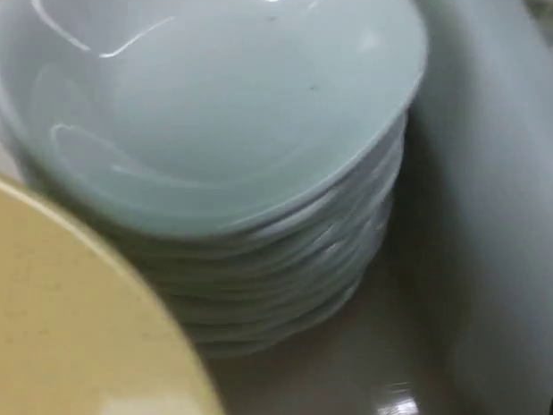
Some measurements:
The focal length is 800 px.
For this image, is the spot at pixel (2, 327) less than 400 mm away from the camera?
Yes.
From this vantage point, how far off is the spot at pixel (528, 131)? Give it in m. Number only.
0.248
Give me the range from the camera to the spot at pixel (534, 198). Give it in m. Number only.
0.246
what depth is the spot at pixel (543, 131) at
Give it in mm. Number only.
248
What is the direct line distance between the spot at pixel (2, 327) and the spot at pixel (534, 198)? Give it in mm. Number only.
157
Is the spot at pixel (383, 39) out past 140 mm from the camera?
Yes.
